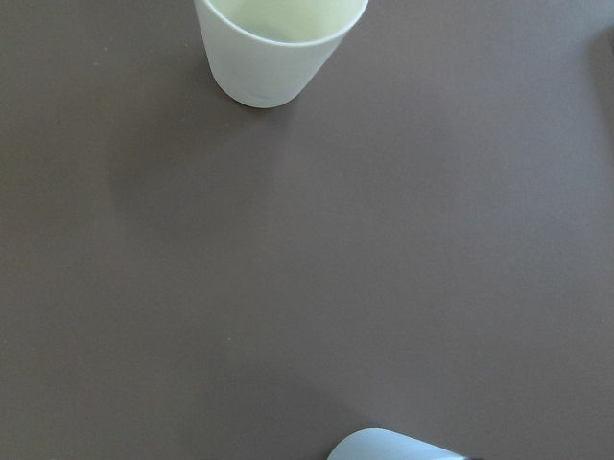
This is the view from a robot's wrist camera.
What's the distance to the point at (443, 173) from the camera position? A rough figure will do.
I'd say 28 cm.

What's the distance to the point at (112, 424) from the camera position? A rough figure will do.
I'd say 22 cm.

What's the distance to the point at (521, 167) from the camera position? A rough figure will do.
I'd say 29 cm.

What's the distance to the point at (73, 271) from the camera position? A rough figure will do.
I'd say 22 cm.

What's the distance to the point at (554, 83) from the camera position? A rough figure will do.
I'd say 31 cm.

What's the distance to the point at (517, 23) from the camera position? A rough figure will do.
I'd say 31 cm.

